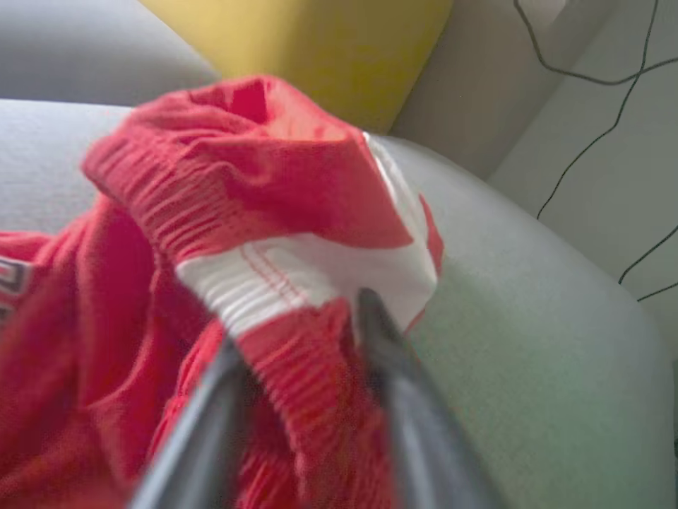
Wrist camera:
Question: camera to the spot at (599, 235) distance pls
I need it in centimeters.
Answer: 66.2 centimeters

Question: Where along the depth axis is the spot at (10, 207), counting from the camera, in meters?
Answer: 0.138 meters

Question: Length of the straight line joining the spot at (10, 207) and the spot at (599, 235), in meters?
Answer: 0.815 meters

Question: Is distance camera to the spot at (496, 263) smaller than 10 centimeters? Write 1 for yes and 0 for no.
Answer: 0

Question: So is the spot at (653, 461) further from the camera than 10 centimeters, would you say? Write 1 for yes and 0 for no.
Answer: 1

